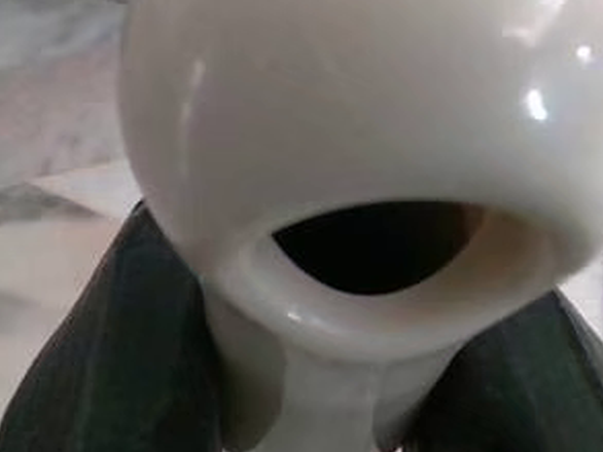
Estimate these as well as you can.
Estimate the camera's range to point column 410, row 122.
approx. 2.3 inches

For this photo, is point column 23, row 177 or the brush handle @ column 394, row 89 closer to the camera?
the brush handle @ column 394, row 89

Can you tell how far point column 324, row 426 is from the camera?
approx. 3.0 inches

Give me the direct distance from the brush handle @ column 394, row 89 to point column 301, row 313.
approx. 0.7 inches

